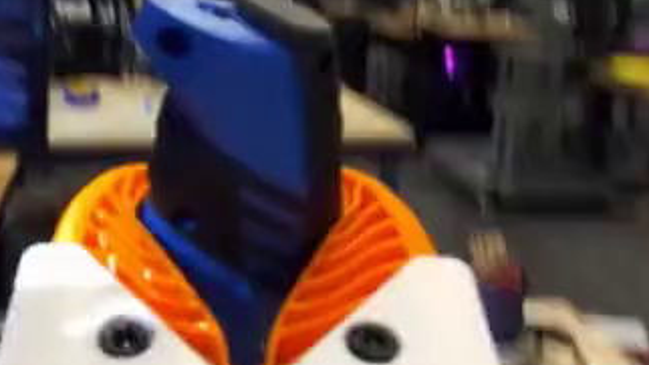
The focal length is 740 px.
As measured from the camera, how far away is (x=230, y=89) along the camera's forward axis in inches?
5.49

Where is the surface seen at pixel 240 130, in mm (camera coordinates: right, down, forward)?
(-16, -10, 141)

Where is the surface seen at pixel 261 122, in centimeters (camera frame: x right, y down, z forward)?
(-1.2, -1.2, 13.9)

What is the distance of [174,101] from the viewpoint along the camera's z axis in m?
0.145

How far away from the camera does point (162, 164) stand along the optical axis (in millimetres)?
150

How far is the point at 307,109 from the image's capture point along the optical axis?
137mm

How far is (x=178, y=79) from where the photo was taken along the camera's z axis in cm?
14.3

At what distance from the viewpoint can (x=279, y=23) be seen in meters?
0.134

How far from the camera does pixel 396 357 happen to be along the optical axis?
114mm

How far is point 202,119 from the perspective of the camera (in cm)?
14.4

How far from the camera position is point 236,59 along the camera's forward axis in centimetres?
13.7

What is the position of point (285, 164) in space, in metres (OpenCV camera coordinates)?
(-0.008, -0.004, 0.140)
